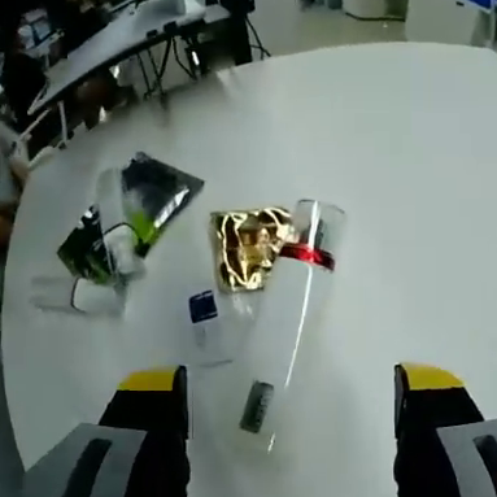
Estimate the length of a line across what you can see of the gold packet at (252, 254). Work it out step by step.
Actual span ≈ 6.4 cm
Opposite edges: (249, 210), (256, 290)
Span in pixels = √((256 - 249)² + (290 - 210)²) = 80 px
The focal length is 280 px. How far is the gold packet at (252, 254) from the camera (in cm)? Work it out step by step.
Distance from the camera = focal length · actual span / span in pixels = 280 · 6.4 / 80 = 22.4 cm
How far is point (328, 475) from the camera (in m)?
0.137
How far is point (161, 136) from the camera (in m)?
0.306
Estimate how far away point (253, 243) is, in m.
0.211
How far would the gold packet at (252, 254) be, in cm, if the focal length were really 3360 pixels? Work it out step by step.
Distance from the camera = focal length · actual span / span in pixels = 3360 · 6.4 / 80 = 268.8 cm
